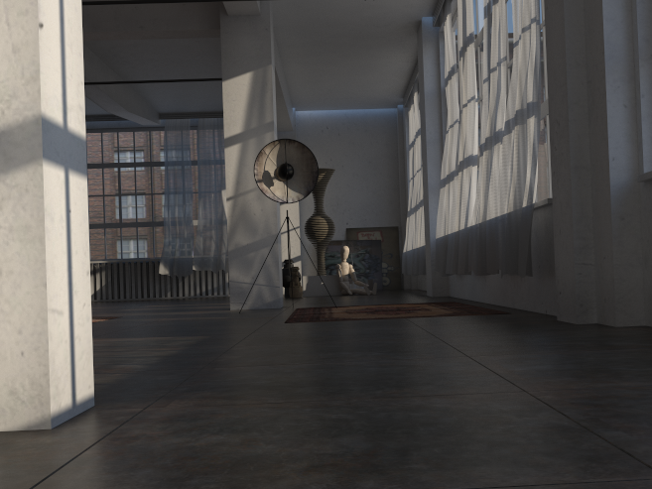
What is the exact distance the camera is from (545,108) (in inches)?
271

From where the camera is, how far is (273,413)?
2.35 m

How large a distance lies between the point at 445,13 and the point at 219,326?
638 cm

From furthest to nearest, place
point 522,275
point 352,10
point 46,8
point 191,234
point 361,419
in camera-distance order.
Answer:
point 191,234, point 352,10, point 522,275, point 46,8, point 361,419

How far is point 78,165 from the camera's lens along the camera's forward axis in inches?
103

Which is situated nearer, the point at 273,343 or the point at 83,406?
the point at 83,406

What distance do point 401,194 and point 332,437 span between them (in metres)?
17.2

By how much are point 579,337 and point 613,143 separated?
1311 mm

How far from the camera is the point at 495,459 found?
1642 millimetres

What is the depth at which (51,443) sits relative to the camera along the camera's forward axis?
2053 mm

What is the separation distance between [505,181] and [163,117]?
13064 millimetres

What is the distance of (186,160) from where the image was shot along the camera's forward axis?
19198 mm

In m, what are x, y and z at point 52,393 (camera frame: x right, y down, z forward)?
(-0.70, 0.38, 2.29)

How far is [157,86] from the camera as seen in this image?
16.5 m

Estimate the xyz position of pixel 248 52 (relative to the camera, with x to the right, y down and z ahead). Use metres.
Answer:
(-0.91, -2.27, 10.48)

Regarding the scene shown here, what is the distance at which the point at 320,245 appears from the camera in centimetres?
1617

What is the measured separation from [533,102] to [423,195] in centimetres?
672

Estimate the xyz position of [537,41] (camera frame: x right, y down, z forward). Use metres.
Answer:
(1.57, -1.51, 6.47)

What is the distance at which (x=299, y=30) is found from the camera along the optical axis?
42.5 ft

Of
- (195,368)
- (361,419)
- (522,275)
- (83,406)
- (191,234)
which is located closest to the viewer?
(361,419)

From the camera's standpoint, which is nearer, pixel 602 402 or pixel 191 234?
pixel 602 402

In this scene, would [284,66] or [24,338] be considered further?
[284,66]

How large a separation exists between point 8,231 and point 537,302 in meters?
5.29
